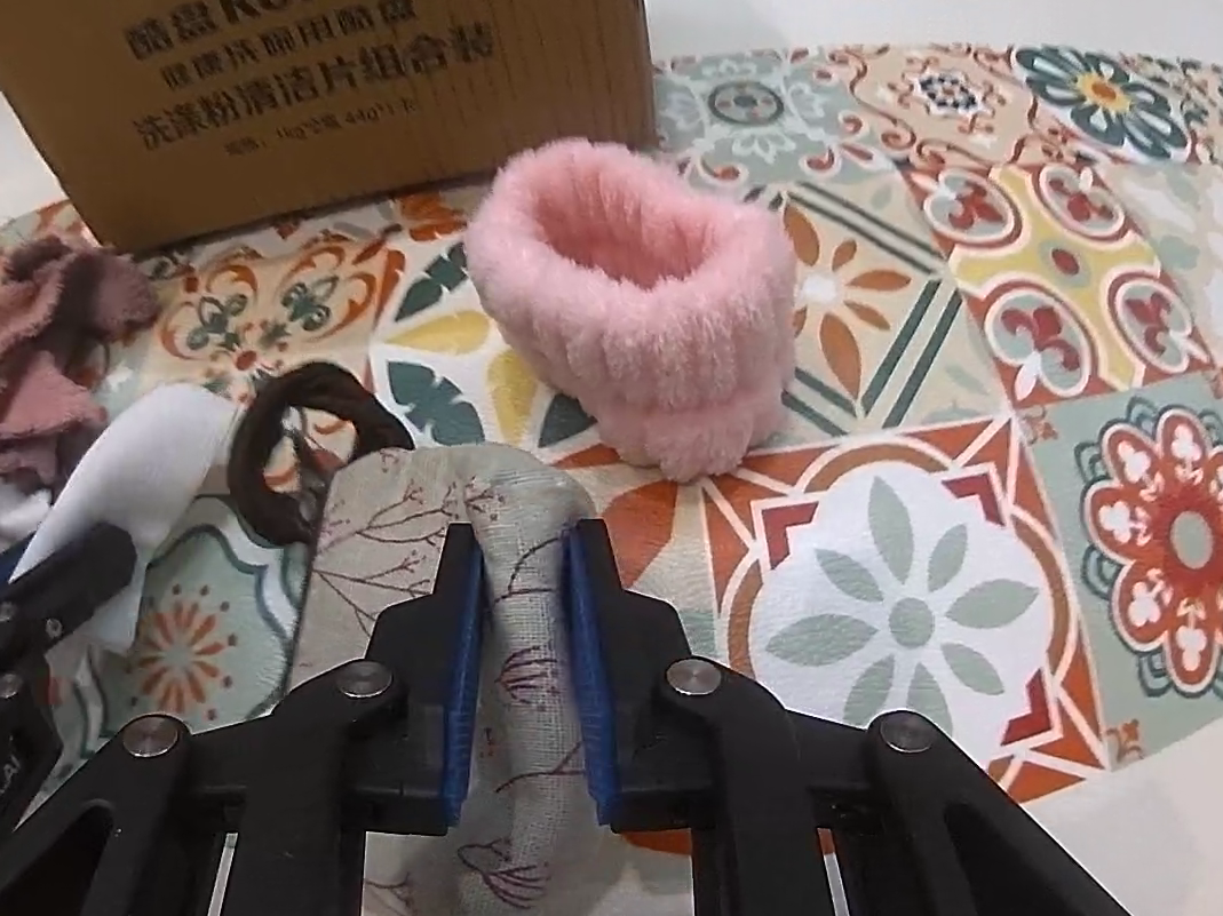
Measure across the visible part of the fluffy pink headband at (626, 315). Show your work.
Actual size ≈ 5.6 cm
Endpoints: (585, 410), (684, 185)
Size in pixels = √((684 − 585)² + (410 − 185)²) = 246 px
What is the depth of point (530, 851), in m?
0.092
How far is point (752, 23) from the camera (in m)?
0.293
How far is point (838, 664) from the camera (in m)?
0.131
